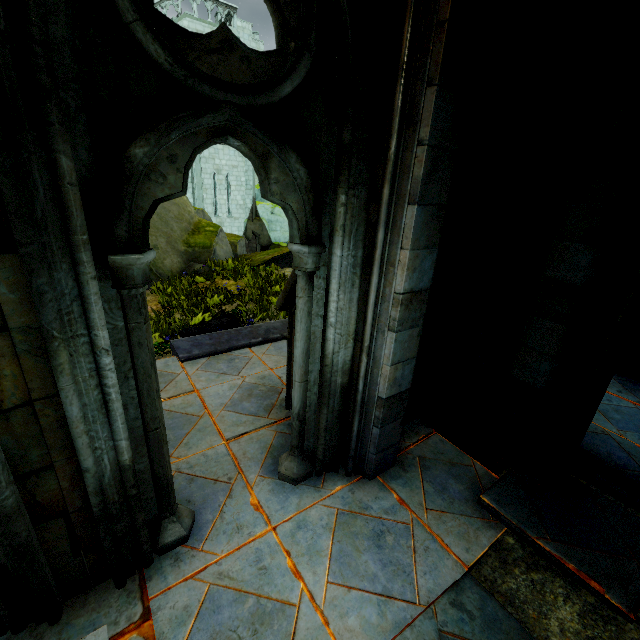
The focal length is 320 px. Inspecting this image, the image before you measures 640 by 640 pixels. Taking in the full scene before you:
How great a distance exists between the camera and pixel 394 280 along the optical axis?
7.86ft

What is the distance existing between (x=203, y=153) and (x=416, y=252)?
24.2m

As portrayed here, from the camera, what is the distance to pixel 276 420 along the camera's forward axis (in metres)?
3.83

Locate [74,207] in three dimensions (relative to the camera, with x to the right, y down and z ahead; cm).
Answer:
(-107, -49, 139)

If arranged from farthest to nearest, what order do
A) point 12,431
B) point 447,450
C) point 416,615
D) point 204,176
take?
1. point 204,176
2. point 447,450
3. point 416,615
4. point 12,431

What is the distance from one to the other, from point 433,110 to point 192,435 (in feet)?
12.1

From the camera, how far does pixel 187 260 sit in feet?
35.8

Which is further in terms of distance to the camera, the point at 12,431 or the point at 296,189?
the point at 296,189

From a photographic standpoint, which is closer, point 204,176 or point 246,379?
point 246,379

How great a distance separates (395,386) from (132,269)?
85.1 inches

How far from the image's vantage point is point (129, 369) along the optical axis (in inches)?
74.4

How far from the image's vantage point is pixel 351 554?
2.48 m

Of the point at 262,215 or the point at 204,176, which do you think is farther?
the point at 262,215

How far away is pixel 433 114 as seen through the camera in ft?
6.50

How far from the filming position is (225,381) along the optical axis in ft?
14.8

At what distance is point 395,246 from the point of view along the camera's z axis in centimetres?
233

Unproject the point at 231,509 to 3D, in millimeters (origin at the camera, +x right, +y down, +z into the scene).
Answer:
(-764, 1635, 2762)

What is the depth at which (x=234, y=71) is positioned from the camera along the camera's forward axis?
1681 mm

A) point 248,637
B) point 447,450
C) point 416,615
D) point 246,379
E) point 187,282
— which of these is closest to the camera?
point 248,637

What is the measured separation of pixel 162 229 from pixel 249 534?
10297 millimetres

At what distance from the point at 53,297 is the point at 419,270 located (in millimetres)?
2210

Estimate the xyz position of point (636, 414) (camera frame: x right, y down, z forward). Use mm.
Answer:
(4451, 1329, 4500)

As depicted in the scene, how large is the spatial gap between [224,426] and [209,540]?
4.23ft
